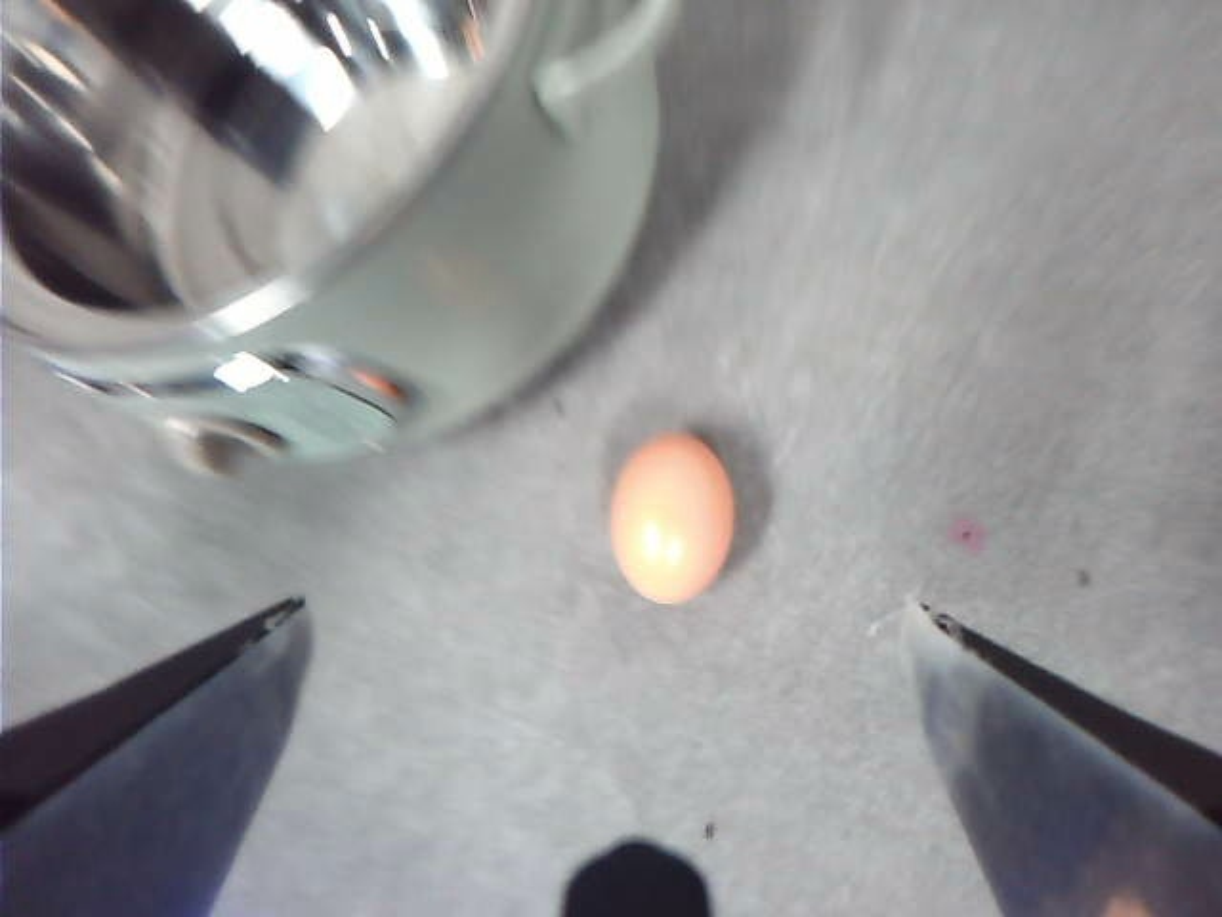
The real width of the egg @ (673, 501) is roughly 4.2 centimeters.
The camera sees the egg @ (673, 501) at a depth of 28.8 centimeters.
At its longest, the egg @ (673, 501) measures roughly 5.9 centimeters.
